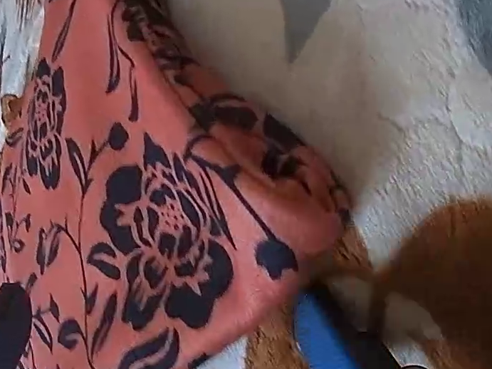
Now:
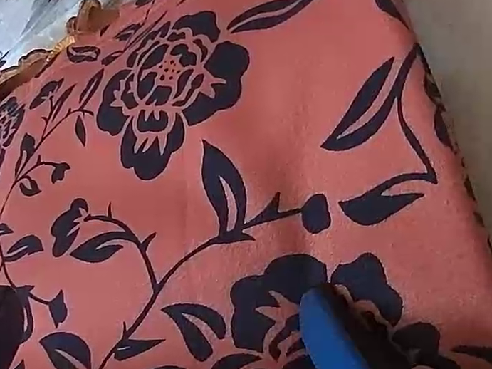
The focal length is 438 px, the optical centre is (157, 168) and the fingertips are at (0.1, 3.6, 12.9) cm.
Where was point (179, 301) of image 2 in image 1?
[88, 250]
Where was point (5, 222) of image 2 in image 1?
[16, 280]
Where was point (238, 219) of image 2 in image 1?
[84, 173]
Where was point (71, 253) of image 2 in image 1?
[47, 265]
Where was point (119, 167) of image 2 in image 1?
[45, 192]
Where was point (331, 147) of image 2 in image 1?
[110, 91]
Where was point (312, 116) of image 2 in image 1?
[92, 79]
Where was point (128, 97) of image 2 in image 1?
[32, 144]
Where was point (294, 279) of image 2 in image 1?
[129, 185]
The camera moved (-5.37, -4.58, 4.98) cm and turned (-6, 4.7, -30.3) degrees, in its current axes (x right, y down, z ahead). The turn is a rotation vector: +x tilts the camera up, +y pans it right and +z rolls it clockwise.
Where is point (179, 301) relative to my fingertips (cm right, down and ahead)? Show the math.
Match in image 1: (88, 250)
Lens distortion: small
Without the rotation = (88, 250) rotated by (6, -4.7, 30.3) degrees = (32, 151)
Shift in y = 151 − 301 = -150 px
Pixels from centre = 151 − 168 = -17 px
Depth = (focal length × move down − pixels from centre × move ahead) ÷ shift = (438 × (-4.58) − (-17) × 4.98) ÷ (-150) = (-2006.04 − (-84.66)) ÷ (-150) = -1921.38 ÷ (-150) = 12.8 cm
Right of the camera = (x − centre x) × depth ÷ focal length = (179 − 157) × 12.8 ÷ 438 = 0.6 cm
Down from the camera = (y − centre y) × depth ÷ focal length = (301 − 168) × 12.8 ÷ 438 = 3.9 cm
Offset = (right, down, depth) − fingertips = (0.6, 3.9, 12.8) − (0.1, 3.6, 12.9) = (0.5, 0.3, -0.1) cm
Between the fingers? yes
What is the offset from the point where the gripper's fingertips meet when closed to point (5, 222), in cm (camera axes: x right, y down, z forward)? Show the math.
Match in image 1: (16, 280)
Lens distortion: large, but it mostly cancels out here
Without the rotation = (16, 280) rotated by (6, -4.7, 30.3) degrees = (-48, 140)
Shift in y = 140 − 222 = -82 px
Pixels from centre = 140 − 168 = -28 px
Depth = (focal length × move down − pixels from centre × move ahead) ÷ shift = (438 × (-4.58) − (-28) × 4.98) ÷ (-82) = (-2006.04 − (-139.44)) ÷ (-82) = -1866.6 ÷ (-82) = 22.8 cm
Right of the camera ≈ -8.3 cm
Down from the camera ≈ 2.9 cm
Offset = (right, down, depth) − fingertips = (-8.3, 2.9, 22.8) − (0.1, 3.6, 12.9) = (-8.4, -0.7, 9.9) cm
Between the fingers? no
